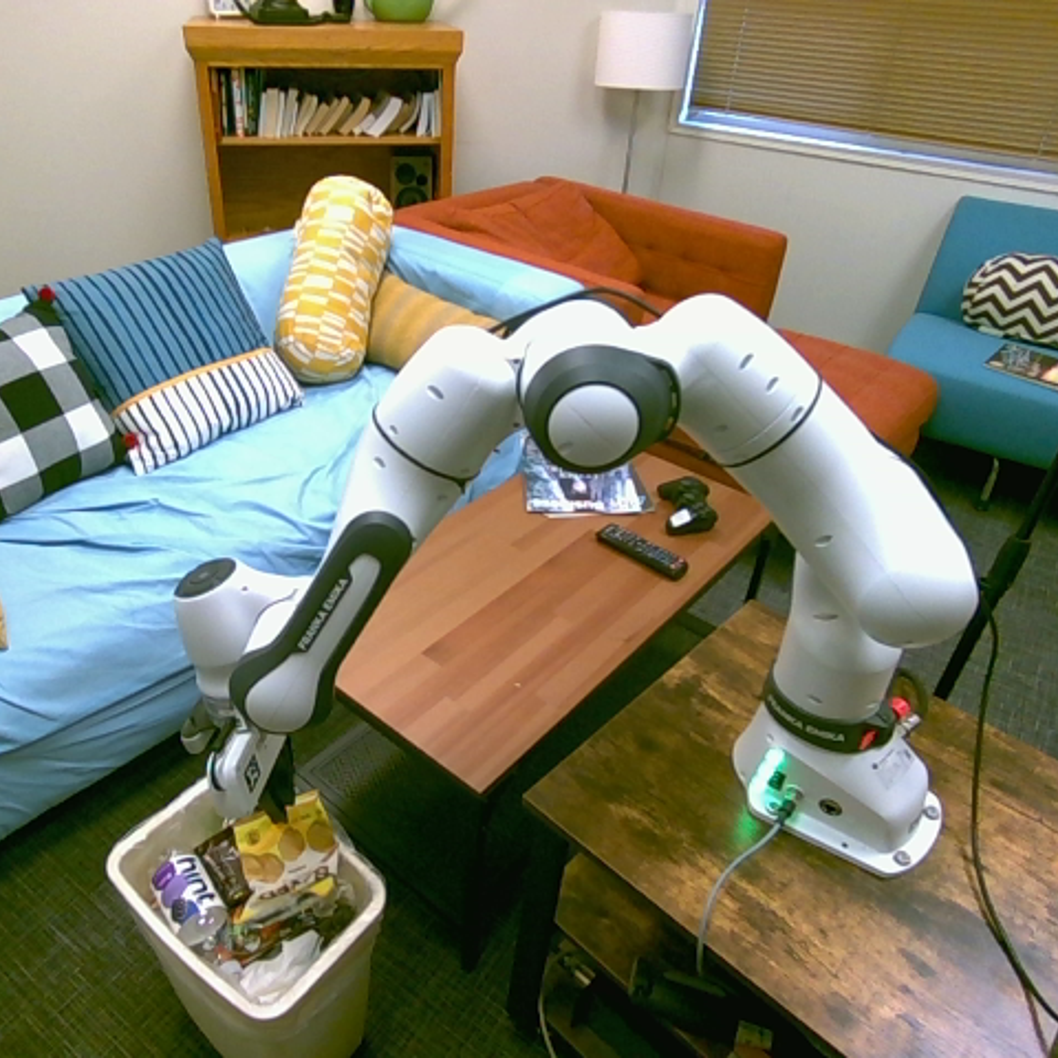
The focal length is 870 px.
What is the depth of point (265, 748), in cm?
97.8
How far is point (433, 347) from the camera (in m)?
0.76
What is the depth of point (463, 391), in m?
0.75
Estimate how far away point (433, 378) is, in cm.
75.2
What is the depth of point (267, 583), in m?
0.90
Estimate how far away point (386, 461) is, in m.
0.78
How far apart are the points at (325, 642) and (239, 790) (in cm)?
22.8
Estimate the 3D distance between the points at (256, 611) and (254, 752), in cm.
17.0
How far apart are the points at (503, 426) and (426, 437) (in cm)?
7.5
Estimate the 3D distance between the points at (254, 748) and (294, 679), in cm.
19.2
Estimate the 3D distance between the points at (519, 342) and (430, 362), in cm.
7.8
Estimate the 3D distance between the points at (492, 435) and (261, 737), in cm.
44.2
